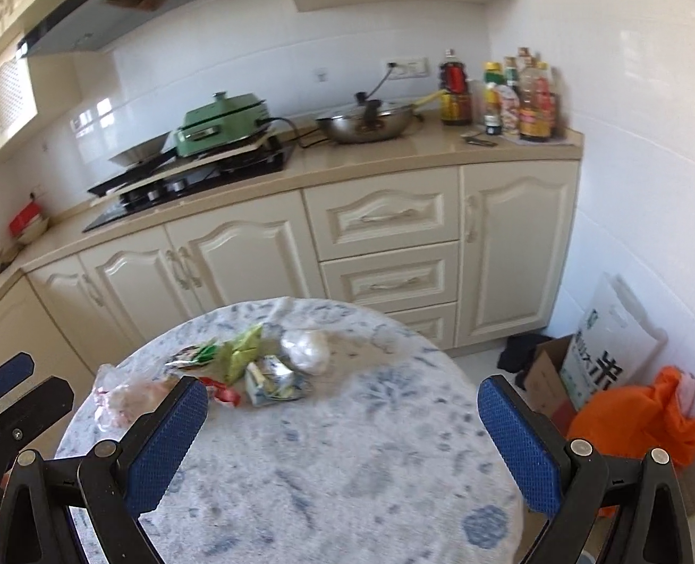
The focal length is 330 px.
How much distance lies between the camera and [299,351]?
348mm

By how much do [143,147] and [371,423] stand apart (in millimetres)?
1081

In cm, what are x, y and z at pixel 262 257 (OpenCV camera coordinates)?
(-23.4, -6.8, 88.2)

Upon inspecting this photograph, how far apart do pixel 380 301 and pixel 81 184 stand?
1.543 m

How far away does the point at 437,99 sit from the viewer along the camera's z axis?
110.4 centimetres

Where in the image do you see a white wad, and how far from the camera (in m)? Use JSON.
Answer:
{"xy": [305, 348], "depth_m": 0.345}

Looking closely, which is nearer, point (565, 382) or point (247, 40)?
point (565, 382)

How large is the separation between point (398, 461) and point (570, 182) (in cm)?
93.3

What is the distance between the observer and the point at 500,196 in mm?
812

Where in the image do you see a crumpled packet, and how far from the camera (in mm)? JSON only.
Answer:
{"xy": [273, 380], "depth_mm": 343}

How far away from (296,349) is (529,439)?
0.303 meters

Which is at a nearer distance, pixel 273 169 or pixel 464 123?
pixel 273 169

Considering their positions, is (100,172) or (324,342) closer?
(324,342)

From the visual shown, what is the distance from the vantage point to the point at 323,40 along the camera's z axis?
100.3 centimetres

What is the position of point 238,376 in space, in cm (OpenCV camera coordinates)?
(-13.2, 11.5, 37.4)

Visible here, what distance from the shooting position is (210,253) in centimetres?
86.5

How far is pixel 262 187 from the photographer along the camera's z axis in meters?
0.767

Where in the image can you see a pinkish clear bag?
(127, 395)

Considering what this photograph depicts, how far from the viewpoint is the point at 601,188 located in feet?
2.248

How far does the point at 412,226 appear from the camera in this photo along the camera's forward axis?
85.6 cm
